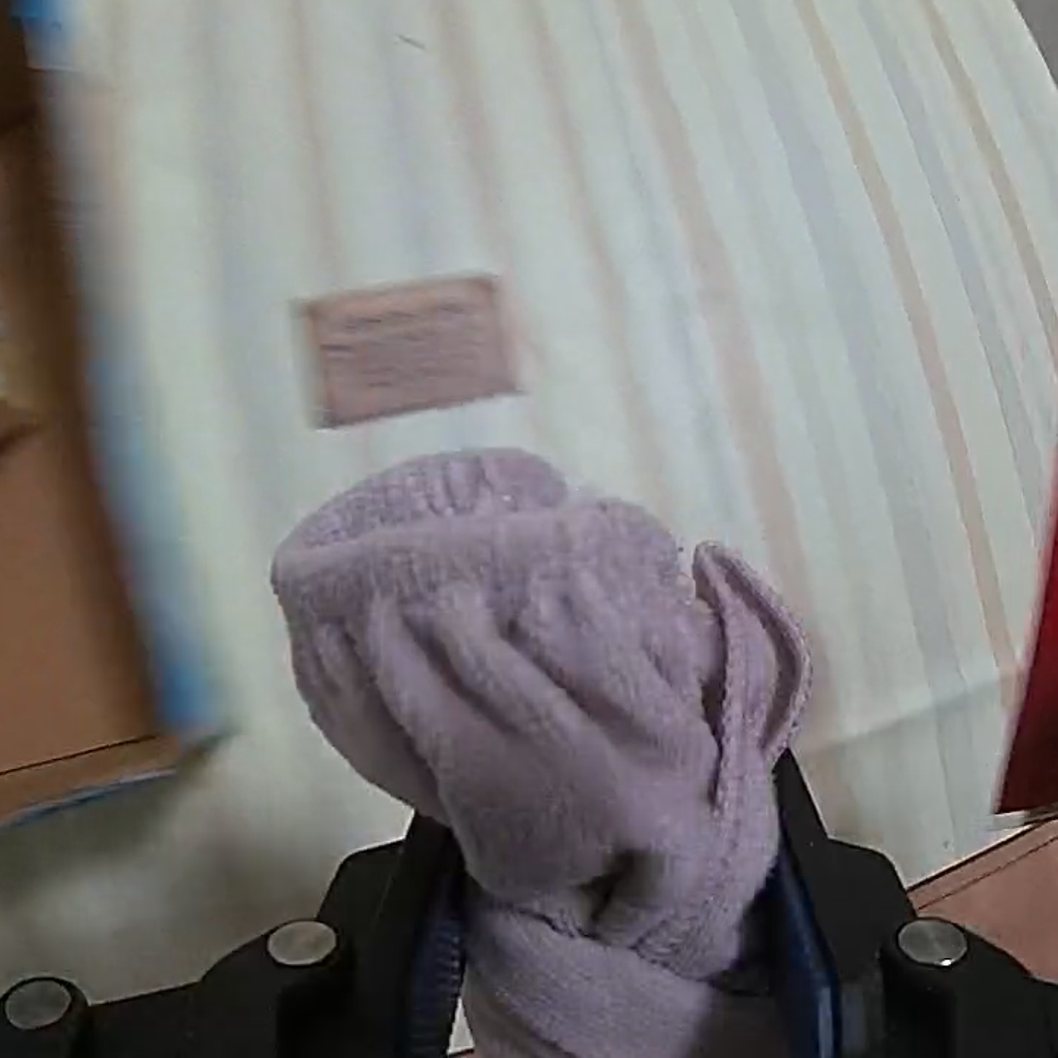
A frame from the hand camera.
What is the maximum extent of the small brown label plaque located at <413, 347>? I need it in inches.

approximately 2.7 inches

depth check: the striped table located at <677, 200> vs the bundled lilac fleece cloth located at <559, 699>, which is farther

the striped table

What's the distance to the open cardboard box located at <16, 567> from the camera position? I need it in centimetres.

approximately 23.9 centimetres

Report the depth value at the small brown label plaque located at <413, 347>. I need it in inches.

approximately 11.6 inches

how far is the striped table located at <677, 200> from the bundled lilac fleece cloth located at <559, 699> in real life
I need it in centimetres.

approximately 28.5 centimetres

